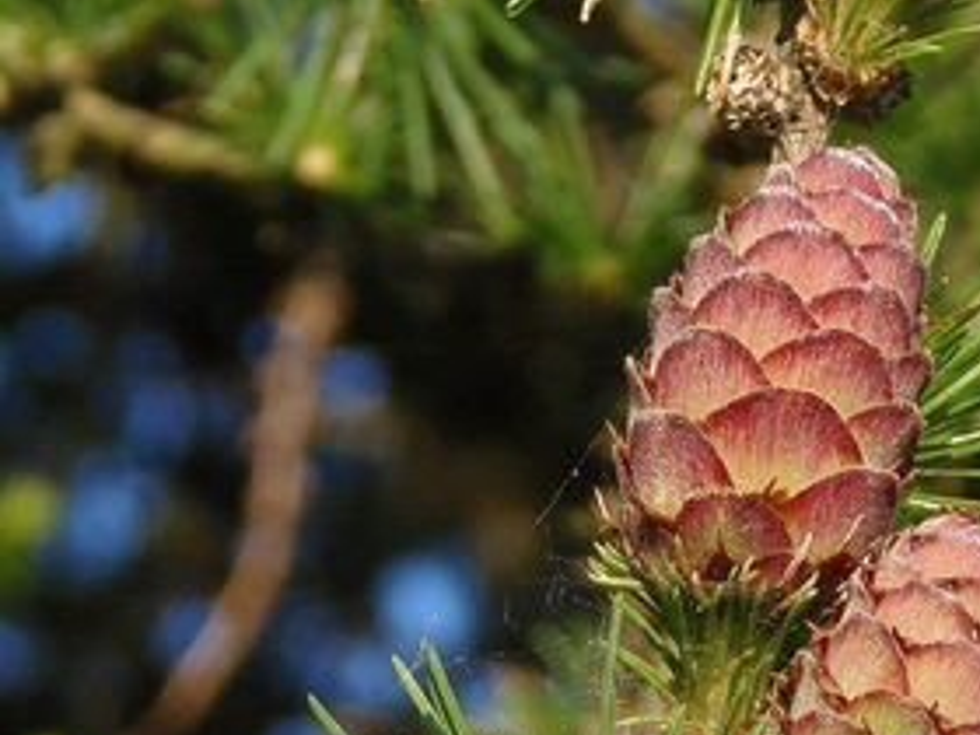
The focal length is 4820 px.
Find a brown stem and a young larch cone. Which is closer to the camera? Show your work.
Brown stem: at (257, 547), depth ≈ 51.4 cm
Young larch cone: at (782, 383), depth ≈ 30.3 cm
Compare the depths: 30.3 < 51.4
Answer: young larch cone
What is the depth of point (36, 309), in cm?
53.3
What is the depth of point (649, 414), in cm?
30.5
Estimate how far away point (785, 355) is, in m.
0.303
